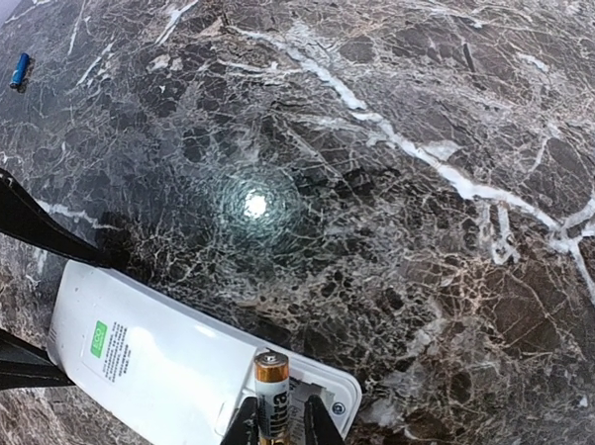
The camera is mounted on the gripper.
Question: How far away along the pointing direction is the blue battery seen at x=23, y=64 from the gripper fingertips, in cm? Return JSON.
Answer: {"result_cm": 22.3}

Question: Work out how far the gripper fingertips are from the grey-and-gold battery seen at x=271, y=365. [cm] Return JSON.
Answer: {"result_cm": 1.7}

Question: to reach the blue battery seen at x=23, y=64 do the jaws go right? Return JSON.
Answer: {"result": false}

